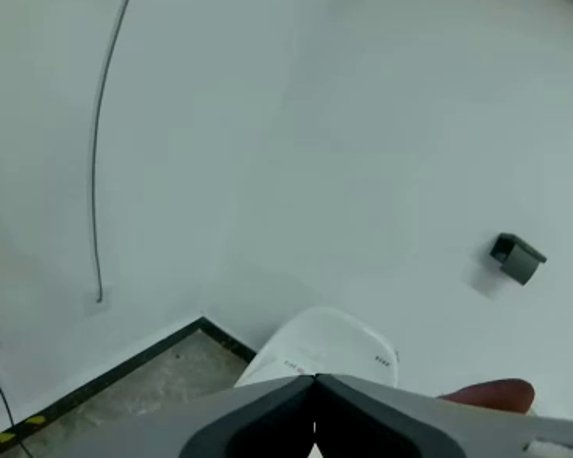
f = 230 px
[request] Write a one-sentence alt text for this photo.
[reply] A tilted view of a pale room corner with a thin line running down one wall, a small dark fixture on the other, and a rounded white object below.
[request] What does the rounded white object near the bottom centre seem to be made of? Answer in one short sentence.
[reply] It seems to be made of smooth, hard plastic.
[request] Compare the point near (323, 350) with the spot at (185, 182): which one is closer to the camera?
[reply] The point near (323, 350)
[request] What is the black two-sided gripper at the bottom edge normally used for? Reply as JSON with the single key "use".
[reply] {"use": "gripping and holding objects"}
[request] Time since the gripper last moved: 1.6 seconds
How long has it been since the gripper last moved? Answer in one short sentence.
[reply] It has been 1.6 seconds since the gripper last moved.
